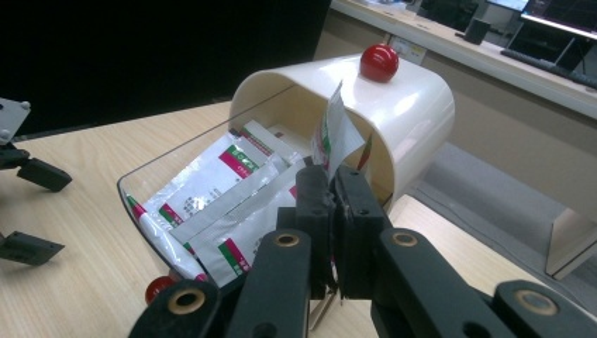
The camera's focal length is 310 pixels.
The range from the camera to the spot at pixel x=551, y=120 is 47.2 inches.
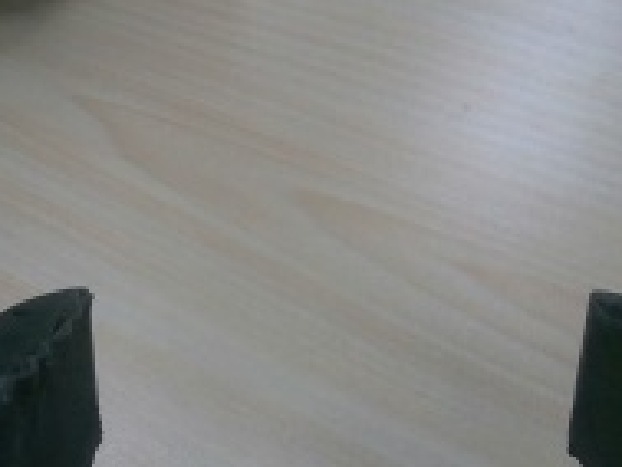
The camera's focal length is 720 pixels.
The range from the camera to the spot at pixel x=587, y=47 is 10.7 inches.
